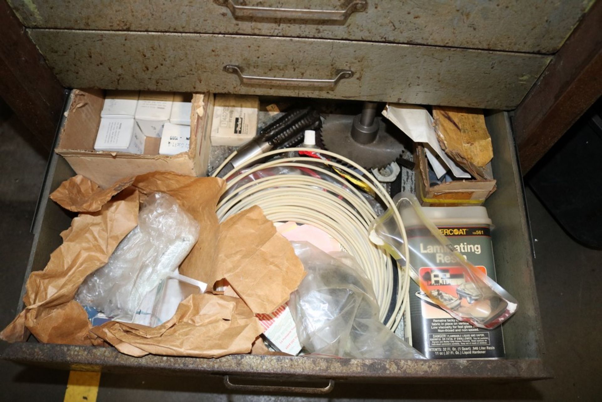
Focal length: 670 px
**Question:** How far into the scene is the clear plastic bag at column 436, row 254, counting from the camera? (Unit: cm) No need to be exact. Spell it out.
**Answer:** Eighty-three centimetres

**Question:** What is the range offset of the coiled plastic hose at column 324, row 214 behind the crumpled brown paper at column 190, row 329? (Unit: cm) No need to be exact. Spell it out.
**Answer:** Twenty centimetres

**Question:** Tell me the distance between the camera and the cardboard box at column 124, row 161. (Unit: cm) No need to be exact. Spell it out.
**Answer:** Seventy-nine centimetres

